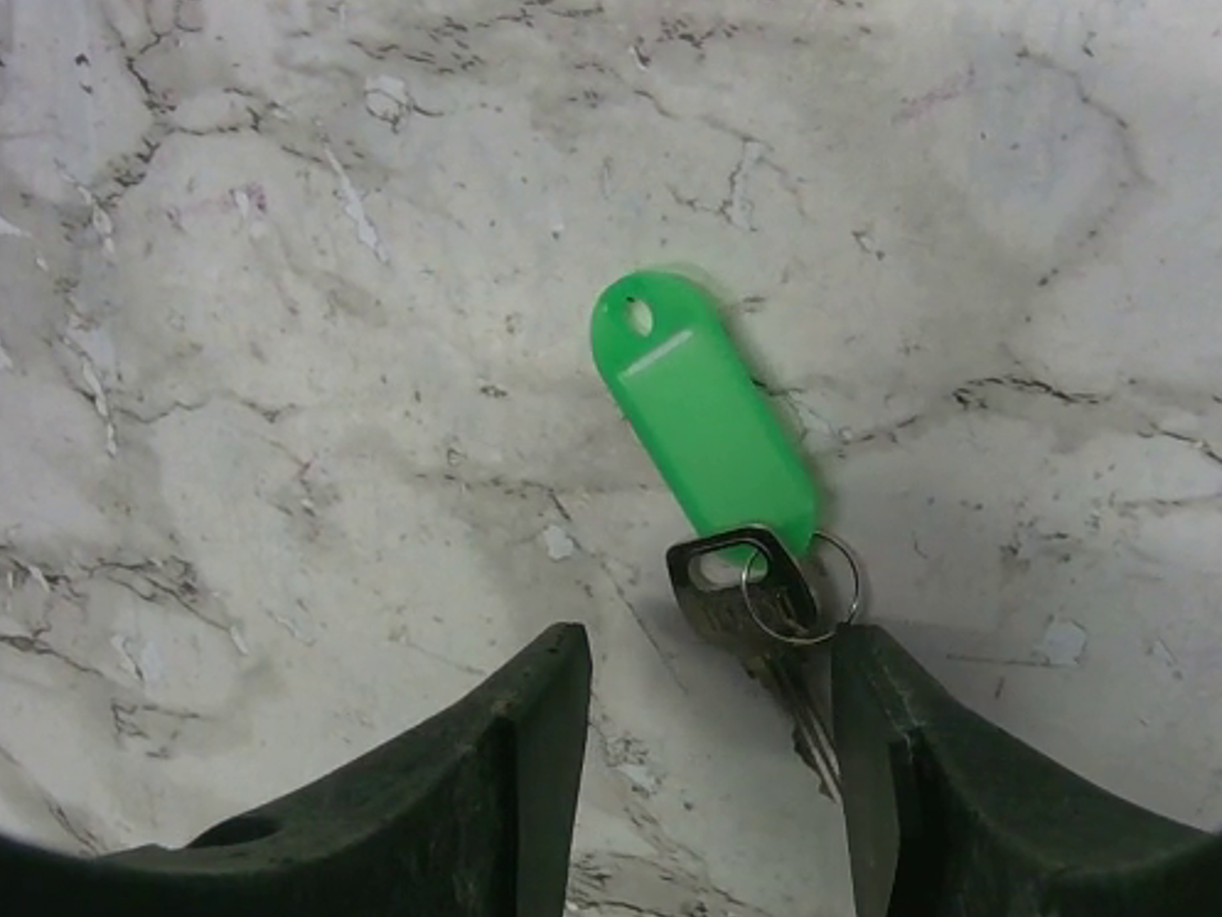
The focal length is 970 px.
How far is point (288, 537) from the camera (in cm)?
18.3
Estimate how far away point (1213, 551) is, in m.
0.130
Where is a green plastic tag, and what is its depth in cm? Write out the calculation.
Position in the image: (677, 377)
Opposite edges: (624, 278), (761, 522)
Size in the image = sqrt((761 - 624)^2 + (522 - 278)^2) = 280 px
Actual size: about 4.0 cm
Depth = focal length * actual size / size in the image = 970 * 4.0 / 280 = 13.9 cm
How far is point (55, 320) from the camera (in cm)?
18.4
